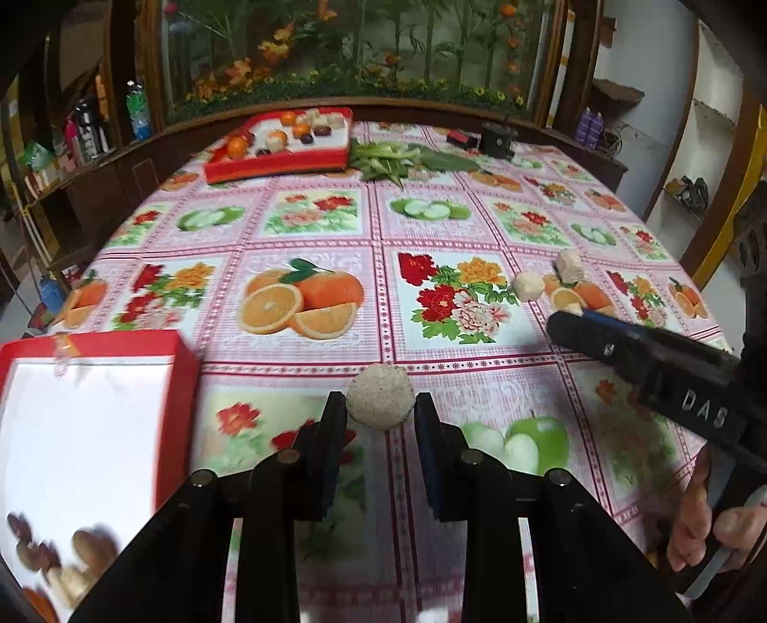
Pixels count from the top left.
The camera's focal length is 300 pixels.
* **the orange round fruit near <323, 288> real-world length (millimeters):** 44
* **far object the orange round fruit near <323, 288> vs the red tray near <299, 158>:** red tray
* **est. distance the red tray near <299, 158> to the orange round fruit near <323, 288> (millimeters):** 217
